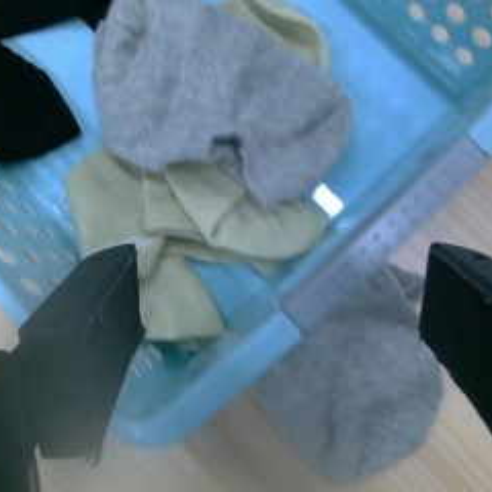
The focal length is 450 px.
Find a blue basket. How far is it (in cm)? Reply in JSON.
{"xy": [447, 66], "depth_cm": 20.9}
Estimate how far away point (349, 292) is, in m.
0.138
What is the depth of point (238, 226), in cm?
20.3
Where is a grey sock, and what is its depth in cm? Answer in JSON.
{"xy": [214, 97], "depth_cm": 20.7}
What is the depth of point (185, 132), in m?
0.195
